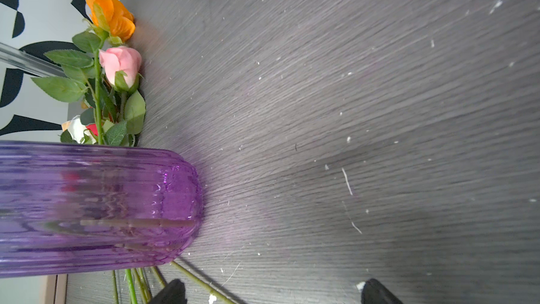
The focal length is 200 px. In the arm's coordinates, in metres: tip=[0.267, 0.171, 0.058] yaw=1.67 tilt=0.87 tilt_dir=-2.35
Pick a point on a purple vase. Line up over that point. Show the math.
Purple vase: pixel (100, 208)
Going straight down, the gripper lands at: (317, 266)
Offset right in the image ≈ -0.127 m
Offset up in the image ≈ 0.036 m
Image right, in the arm's axes = (cos(yaw), sin(yaw)) = (cos(1.67), sin(1.67)) = (-0.099, 0.995)
Image up, in the arm's axes = (-sin(yaw), cos(yaw)) = (-0.995, -0.099)
Move = offset right * image right + offset up * image up = -0.127 * (-0.099, 0.995) + 0.036 * (-0.995, -0.099) = (-0.023, -0.130) m
New position = tip + move = (0.267, 0.171) + (-0.023, -0.130) = (0.244, 0.041) m
Length of the move = sqrt((-0.023)^2 + (-0.130)^2) = 0.132 m
Already lined up (within 0.02 m)? 0.132 >= 0.02, so no
